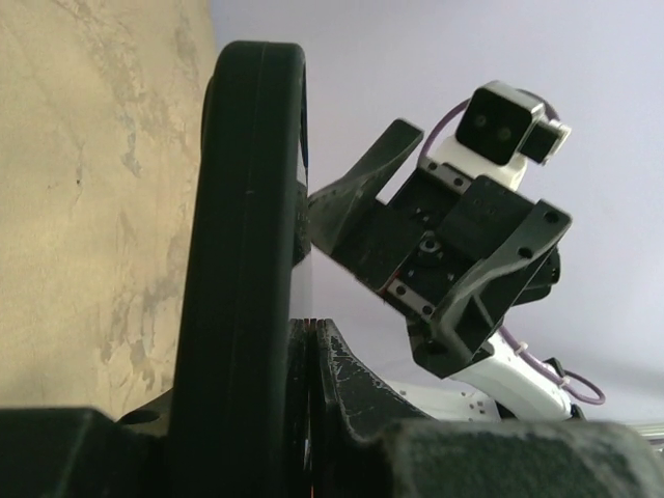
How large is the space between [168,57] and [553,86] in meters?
0.581

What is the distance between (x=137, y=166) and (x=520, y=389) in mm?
432

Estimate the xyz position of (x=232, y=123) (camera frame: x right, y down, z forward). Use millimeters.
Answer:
(-15, -19, 66)

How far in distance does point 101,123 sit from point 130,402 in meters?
0.222

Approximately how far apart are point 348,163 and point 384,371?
38.0 centimetres

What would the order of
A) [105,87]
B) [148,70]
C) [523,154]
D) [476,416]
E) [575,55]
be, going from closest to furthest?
[523,154] → [105,87] → [148,70] → [476,416] → [575,55]

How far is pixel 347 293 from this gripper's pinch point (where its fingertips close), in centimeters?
65.4

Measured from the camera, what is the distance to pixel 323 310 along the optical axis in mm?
807

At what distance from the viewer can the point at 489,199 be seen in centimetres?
27.4

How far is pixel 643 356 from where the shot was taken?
77.5 centimetres

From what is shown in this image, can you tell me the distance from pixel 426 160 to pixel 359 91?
0.488 meters

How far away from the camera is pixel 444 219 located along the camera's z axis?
277 mm

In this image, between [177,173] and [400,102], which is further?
[400,102]

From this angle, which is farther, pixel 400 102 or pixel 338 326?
pixel 338 326

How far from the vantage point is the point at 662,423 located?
785 mm

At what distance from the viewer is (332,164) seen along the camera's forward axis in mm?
762

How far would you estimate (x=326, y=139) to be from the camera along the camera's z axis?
0.757 meters

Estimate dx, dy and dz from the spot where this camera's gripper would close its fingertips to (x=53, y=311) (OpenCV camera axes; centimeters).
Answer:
(-16.0, 1.3, 12.1)

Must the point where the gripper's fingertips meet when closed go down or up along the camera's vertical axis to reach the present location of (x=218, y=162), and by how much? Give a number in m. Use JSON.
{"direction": "up", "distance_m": 0.039}

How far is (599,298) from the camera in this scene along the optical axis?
2.511 feet

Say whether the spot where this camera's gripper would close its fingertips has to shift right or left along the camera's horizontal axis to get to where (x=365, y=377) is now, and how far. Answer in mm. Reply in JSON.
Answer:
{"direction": "right", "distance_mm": 20}

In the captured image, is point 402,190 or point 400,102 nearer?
point 402,190

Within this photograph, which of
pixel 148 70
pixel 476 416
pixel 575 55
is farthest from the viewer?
pixel 575 55

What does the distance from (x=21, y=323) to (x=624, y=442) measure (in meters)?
0.287

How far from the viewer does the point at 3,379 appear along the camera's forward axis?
0.225 meters

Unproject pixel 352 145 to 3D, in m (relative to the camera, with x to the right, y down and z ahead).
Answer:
(0.034, -0.174, 0.756)

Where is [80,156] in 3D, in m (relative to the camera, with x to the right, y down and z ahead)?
(-0.183, -0.067, 0.316)
